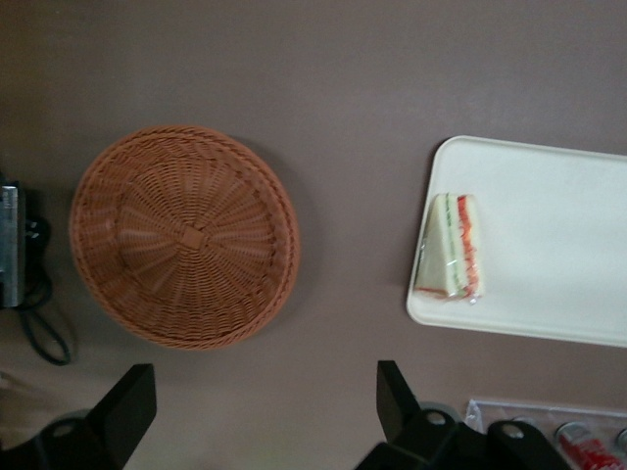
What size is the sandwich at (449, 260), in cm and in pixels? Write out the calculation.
True size ≈ 14.0 cm
Edge pixels: (447, 298), (453, 195)
Apparent size = √((453 − 447)² + (298 − 195)²) = 103 px
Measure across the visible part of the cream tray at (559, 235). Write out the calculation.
True size ≈ 27.2 cm
Edge pixels: (515, 334), (536, 145)
Apparent size = √((536 − 515)² + (334 − 145)²) = 190 px
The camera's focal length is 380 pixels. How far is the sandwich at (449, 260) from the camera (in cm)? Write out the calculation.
Depth = focal length × true size ÷ apparent size = 380 × 14.0 ÷ 103 = 51.7 cm
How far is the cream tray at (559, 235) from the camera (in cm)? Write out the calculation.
Depth = focal length × true size ÷ apparent size = 380 × 27.2 ÷ 190 = 54.4 cm
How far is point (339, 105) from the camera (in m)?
0.489
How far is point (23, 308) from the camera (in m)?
0.548
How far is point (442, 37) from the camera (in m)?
0.468
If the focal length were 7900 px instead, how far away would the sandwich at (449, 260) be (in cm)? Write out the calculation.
Depth = focal length × true size ÷ apparent size = 7900 × 14.0 ÷ 103 = 1073.8 cm
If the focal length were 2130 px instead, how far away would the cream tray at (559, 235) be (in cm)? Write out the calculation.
Depth = focal length × true size ÷ apparent size = 2130 × 27.2 ÷ 190 = 304.9 cm
